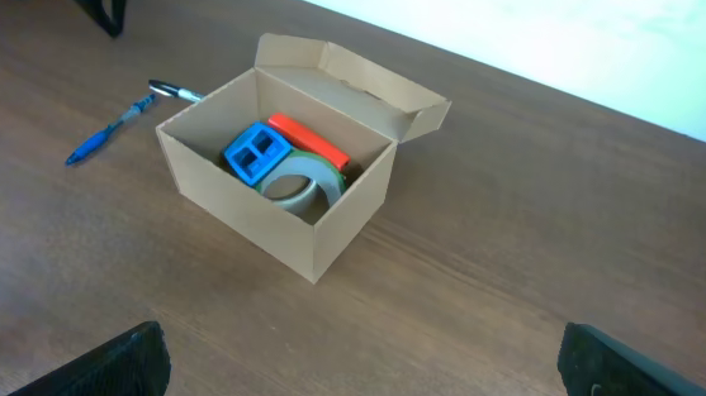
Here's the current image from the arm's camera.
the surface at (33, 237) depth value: 42.6 centimetres
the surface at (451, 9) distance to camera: 65.9 centimetres
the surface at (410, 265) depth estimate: 44.1 centimetres
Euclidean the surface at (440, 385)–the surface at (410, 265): 12.3 centimetres
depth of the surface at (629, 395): 7.1 centimetres
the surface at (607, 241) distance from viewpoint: 48.3 centimetres
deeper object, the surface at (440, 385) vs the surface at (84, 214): The surface at (84, 214)
